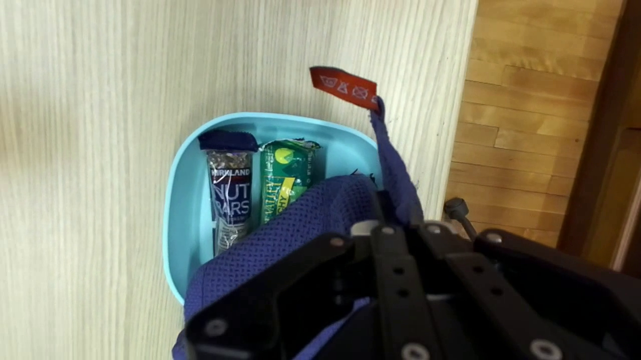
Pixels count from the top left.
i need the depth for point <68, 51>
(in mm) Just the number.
283
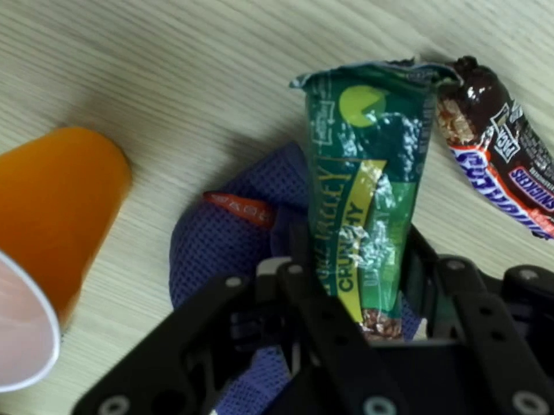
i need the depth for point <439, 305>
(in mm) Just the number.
119
